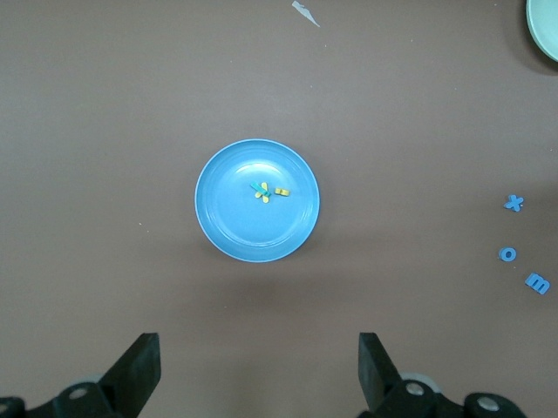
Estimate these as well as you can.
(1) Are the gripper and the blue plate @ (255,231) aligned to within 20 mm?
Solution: No.
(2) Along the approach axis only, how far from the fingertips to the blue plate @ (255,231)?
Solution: Approximately 15.6 in.
